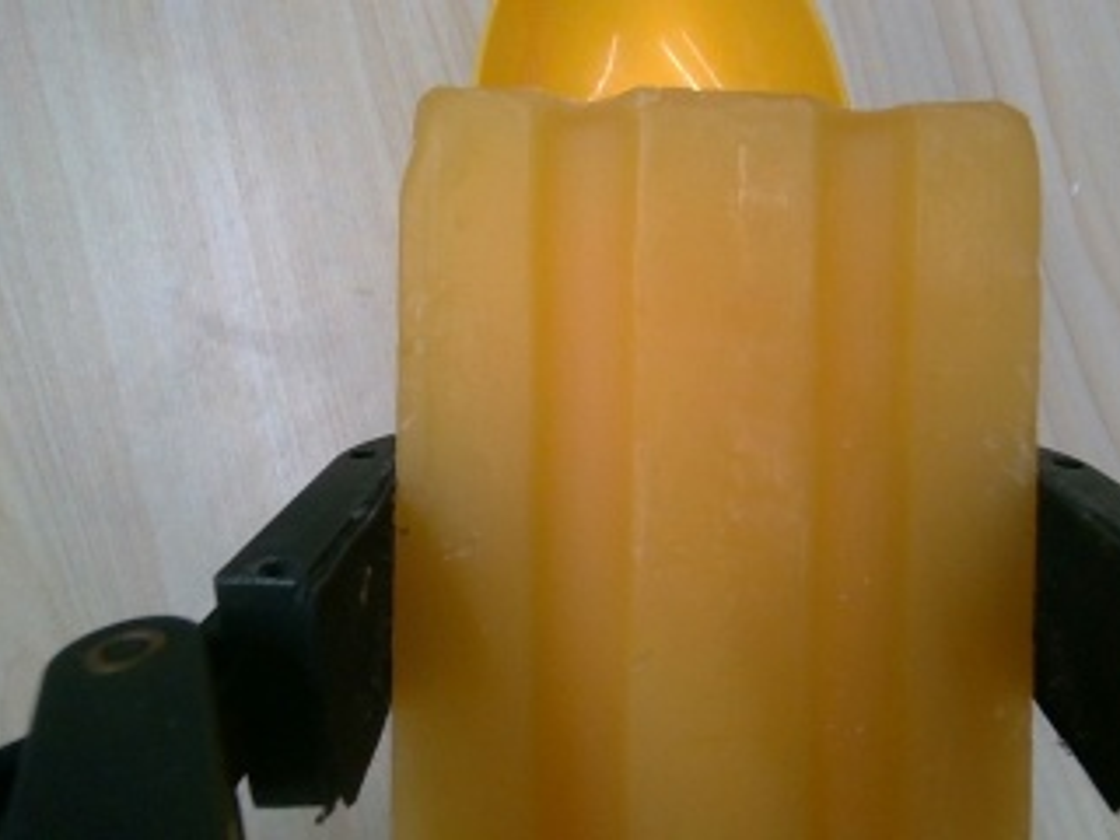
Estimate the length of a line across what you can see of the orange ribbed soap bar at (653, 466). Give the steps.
True span ≈ 6.7 cm
Edges: (396, 463), (1033, 471)
Span in the image = √((1033 - 396)² + (471 - 463)²) = 637 px
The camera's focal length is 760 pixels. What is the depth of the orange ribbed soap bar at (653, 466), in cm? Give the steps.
Depth = focal length × true span / span in the image = 760 × 6.7 / 637 = 8.0 cm
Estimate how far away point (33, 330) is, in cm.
19.3
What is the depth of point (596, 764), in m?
0.078
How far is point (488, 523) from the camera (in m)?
0.079
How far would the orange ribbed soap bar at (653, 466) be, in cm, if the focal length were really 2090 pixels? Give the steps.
Depth = focal length × true span / span in the image = 2090 × 6.7 / 637 = 22.0 cm
